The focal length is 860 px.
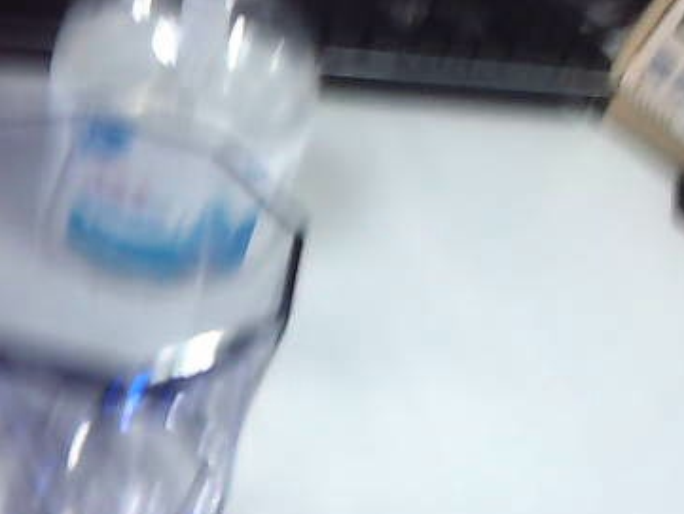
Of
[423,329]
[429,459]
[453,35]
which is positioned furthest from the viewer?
[453,35]

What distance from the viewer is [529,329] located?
0.35 meters

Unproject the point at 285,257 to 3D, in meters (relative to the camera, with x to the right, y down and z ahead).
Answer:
(-0.022, 0.000, 0.342)

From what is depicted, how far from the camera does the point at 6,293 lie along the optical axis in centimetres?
29.1

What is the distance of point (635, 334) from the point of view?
37.2 cm

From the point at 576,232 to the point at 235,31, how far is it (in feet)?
0.72

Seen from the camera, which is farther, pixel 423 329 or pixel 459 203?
pixel 459 203

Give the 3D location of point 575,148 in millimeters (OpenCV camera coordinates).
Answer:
(137, -64, 494)

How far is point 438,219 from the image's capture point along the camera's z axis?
39.7 centimetres

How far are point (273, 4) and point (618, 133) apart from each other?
307 mm

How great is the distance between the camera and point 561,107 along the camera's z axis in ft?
1.73

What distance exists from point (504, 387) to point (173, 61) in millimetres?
166

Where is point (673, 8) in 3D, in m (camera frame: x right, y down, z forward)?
(0.201, -0.151, 0.504)

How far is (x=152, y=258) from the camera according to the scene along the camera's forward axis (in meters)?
0.30

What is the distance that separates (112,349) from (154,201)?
0.161ft

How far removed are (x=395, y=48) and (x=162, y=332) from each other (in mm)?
222

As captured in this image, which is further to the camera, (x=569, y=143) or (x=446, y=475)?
(x=569, y=143)

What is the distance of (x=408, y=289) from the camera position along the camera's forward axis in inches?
13.83

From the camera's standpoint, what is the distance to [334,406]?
293 mm

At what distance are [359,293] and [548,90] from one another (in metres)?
0.23

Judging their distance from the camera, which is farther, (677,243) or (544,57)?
(544,57)

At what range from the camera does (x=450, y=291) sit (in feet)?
1.17

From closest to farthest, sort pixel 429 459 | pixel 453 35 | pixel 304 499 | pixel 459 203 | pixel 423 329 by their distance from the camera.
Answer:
1. pixel 304 499
2. pixel 429 459
3. pixel 423 329
4. pixel 459 203
5. pixel 453 35
